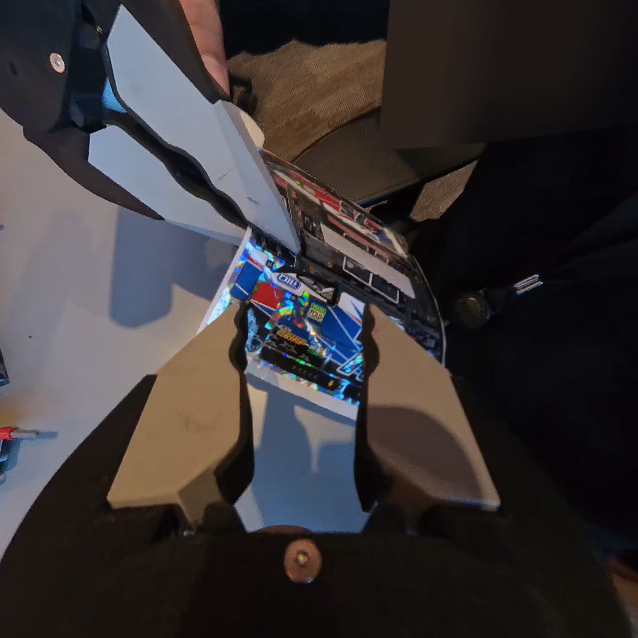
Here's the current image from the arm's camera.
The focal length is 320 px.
Guess how far the shiny holographic sticker sheet at (337,272) is from the lens. Use cm. Roughly is fine.
Answer:
Roughly 16cm
Distance from camera: which is greater, the spot at (250,353) or the spot at (447,487)?
Answer:
The spot at (250,353)
I'm checking: the spot at (18,503) further than 10cm from the camera?
Answer:
Yes
Do you think the spot at (167,226) or the spot at (220,119) is closer to the camera?
Answer:
The spot at (220,119)
Roughly how far is the shiny holographic sticker sheet at (337,272) from the spot at (220,119) in the actual scene? Use cm. Roughly is fine.
Answer:
Roughly 8cm
Which of the two, the spot at (225,90) or the spot at (40,162), is further from the camera?
Answer:
The spot at (40,162)
Estimate how far the spot at (250,353) lies from the spot at (447,487) in the physical scene. Use cm. Roughly is fine.
Answer:
Roughly 11cm
